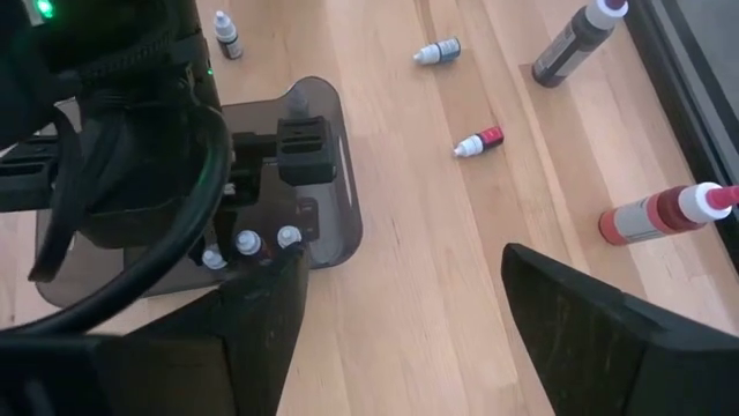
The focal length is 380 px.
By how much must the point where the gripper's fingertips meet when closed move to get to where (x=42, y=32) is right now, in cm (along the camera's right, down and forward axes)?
(-11.1, -7.2, 0.5)

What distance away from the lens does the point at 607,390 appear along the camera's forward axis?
0.219 ft

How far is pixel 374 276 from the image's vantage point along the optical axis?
31.8cm

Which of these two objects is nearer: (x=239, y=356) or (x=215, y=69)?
(x=239, y=356)

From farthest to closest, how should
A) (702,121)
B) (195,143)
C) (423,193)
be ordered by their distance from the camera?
(702,121) → (423,193) → (195,143)

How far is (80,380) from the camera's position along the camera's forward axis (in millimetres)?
36

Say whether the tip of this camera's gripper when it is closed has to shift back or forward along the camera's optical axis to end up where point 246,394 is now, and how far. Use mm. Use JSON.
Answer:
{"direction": "back", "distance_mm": 39}

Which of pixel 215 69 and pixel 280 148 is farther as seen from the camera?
pixel 215 69

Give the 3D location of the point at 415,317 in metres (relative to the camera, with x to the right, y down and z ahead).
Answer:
(0.038, 0.091, 0.312)

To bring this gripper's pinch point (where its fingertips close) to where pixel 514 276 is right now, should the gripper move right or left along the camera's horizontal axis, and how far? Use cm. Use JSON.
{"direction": "right", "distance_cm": 2.9}

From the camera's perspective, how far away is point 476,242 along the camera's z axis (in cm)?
33.6

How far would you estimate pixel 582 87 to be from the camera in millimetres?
394

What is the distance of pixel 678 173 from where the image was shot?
377 millimetres

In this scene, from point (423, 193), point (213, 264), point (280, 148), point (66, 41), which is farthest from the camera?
point (423, 193)

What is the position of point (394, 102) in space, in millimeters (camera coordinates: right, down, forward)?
(24, -103, 365)

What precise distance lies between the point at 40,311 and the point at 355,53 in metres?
0.346

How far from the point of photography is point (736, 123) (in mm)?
372

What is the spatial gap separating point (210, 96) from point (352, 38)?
0.748ft

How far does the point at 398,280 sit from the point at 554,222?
159 mm

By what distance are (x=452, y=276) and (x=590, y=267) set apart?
0.132 meters

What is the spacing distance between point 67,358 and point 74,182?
0.477 ft

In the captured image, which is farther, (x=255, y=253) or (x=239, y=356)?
(x=255, y=253)

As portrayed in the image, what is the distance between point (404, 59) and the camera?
1.247ft

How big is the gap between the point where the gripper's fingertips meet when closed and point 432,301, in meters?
0.221

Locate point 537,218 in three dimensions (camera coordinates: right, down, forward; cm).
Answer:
(15.7, 1.0, 34.8)

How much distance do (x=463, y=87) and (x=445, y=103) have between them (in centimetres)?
2.8

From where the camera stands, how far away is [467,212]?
343 millimetres
